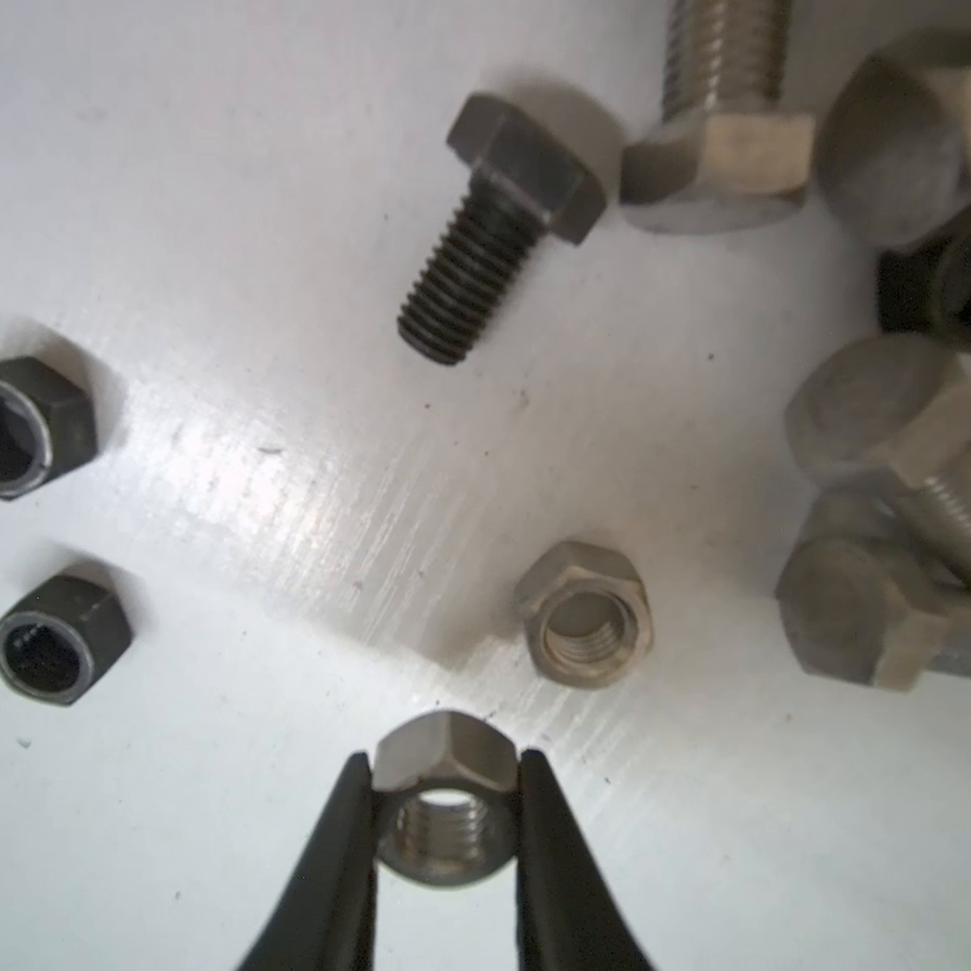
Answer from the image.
> If the goal is to get the silver bolt at (889, 413) nearer the photo's vertical midline, should I tap its right or left side?
Right
> To centre the silver bolt at (889, 413) in the photo, should the silver bolt at (889, 413) be slid right or left, as seen from the camera?
Left
> Which way, leftward or rightward in the camera's view, must the black nut at (10, 413) be slid to knock into the silver nut at (447, 763)?
Rightward
> After trading the spots of the black nut at (10, 413) and the silver nut at (447, 763), which way would the black nut at (10, 413) have moved in the picture, left or right?
Right
